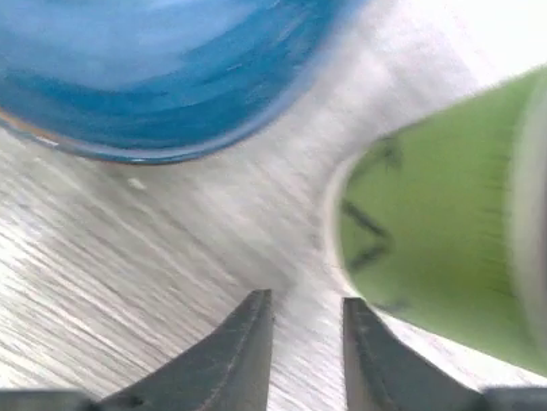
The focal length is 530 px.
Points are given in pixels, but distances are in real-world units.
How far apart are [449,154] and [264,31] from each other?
2.58 inches

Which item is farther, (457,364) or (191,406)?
(457,364)

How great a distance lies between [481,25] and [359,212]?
0.114m

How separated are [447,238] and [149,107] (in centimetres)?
8.0

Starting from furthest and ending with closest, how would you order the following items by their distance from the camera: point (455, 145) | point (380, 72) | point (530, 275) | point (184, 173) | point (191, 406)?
point (380, 72)
point (184, 173)
point (455, 145)
point (530, 275)
point (191, 406)

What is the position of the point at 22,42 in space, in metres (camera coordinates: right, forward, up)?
(-0.059, 0.131, 0.038)

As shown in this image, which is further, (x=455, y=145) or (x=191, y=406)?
(x=455, y=145)

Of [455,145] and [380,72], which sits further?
[380,72]

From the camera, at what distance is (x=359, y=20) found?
0.193 metres

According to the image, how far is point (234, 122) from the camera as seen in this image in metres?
0.140

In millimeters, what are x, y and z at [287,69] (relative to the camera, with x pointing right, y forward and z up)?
(4, 148, 37)

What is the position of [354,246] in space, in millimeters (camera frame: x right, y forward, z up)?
(25, 164, -13)

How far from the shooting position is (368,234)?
0.153 metres

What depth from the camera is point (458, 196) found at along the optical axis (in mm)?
113

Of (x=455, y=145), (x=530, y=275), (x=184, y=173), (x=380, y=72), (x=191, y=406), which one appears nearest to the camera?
(x=191, y=406)

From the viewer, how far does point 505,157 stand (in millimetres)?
101

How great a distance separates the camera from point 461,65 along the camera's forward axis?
21.2cm

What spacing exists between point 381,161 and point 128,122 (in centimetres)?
7.1

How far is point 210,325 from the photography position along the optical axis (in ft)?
0.544

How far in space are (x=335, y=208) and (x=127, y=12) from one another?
0.086 metres

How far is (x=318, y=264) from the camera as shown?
18.2 centimetres

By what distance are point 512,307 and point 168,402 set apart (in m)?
0.066

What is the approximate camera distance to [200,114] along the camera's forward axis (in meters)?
0.140
